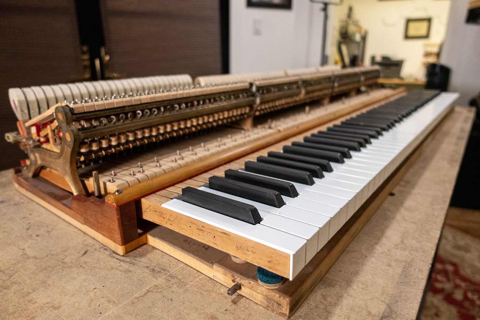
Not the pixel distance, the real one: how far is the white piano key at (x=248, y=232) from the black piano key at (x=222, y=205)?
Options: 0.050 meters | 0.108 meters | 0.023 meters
0.050 meters
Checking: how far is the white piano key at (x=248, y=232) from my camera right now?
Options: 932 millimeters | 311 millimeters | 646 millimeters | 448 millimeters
311 millimeters
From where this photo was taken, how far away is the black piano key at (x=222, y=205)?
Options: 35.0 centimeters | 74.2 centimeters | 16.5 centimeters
35.0 centimeters
